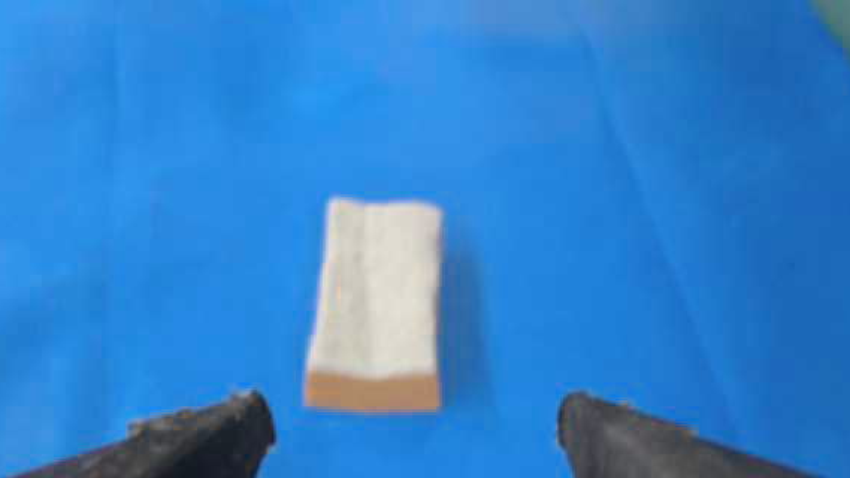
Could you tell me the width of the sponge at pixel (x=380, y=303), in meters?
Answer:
Just about 0.054 meters.
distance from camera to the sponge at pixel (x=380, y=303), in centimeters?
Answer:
Maybe 43.4 centimeters.
